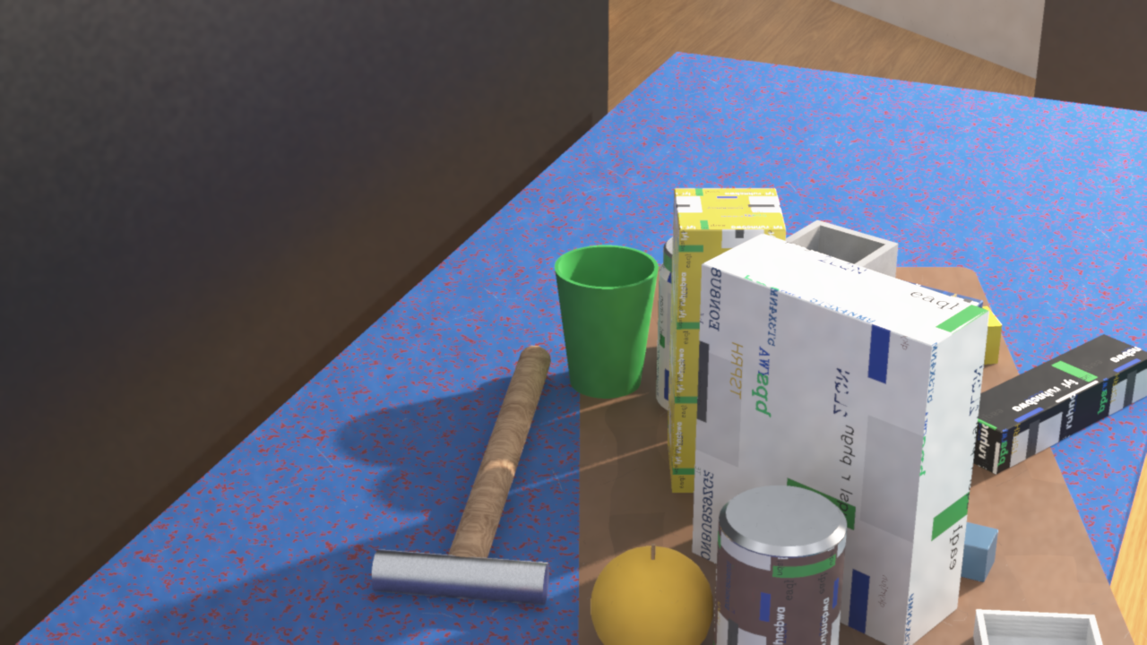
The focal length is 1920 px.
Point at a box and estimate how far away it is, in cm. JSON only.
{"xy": [1056, 400], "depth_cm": 138.7}
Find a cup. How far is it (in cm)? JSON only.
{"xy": [606, 316], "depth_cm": 142.2}
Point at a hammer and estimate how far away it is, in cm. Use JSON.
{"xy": [481, 515], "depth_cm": 126.8}
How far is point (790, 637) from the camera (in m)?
1.10
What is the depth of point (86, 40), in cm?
129.4
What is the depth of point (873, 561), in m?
1.17
